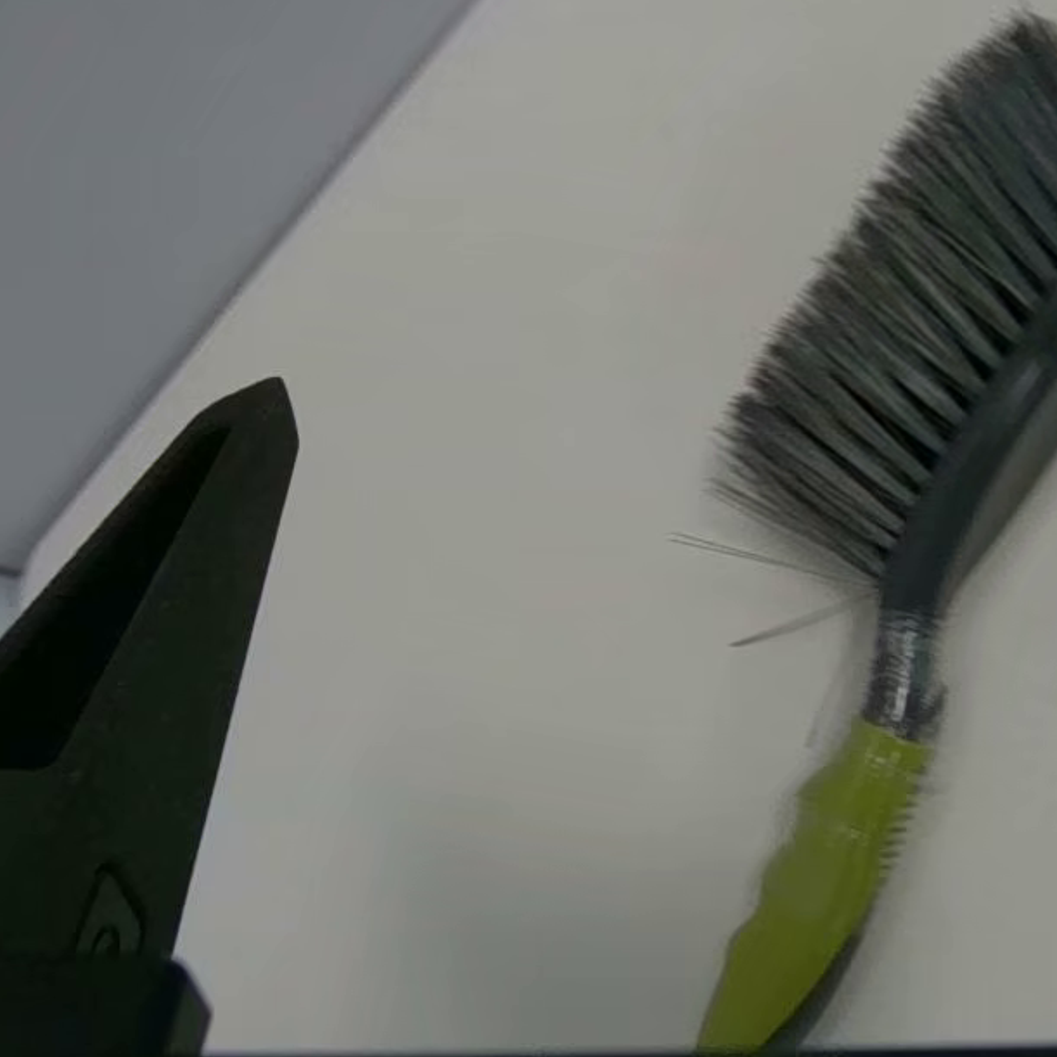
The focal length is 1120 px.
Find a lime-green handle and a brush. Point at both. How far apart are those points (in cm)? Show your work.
Lime-green handle: pixel (857, 796), depth ≈ 27.9 cm
Brush: pixel (955, 324), depth ≈ 28.3 cm
Gap in the image plane ≈ 12.2 cm
Depth gap = 28.3 - 27.9 = 0.4 cm
Distance = √(gap in the image plane² + depth gap²) = √(12.2² + 0.4²) = 12.2 cm
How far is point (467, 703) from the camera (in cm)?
38.2
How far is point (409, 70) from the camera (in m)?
0.490
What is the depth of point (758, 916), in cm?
28.8
